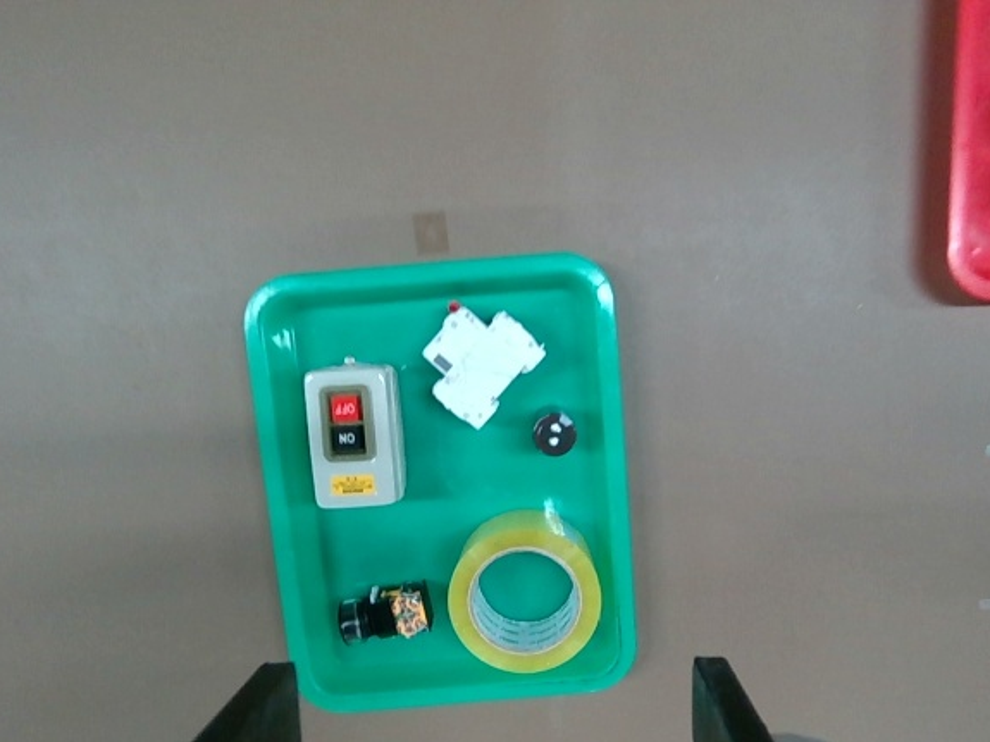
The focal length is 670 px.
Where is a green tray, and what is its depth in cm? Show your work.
Pixel: (376, 314)
Opposite edges: (425, 263), (461, 701)
Apparent size = √((461 − 425)² + (701 − 263)²) = 439 px
Actual size ≈ 32.9 cm
Distance = focal length × actual size ÷ apparent size = 670 × 32.9 ÷ 439 = 50.2 cm
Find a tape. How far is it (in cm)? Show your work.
Pixel: (522, 646)
Opposite edges: (524, 512), (524, 672)
Apparent size = 672 − 512 = 160 px
Actual size ≈ 11.6 cm
Distance = focal length × actual size ÷ apparent size = 670 × 11.6 ÷ 160 = 48.6 cm
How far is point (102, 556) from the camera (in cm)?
51.2
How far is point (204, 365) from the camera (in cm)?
49.4
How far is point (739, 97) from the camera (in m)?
0.475
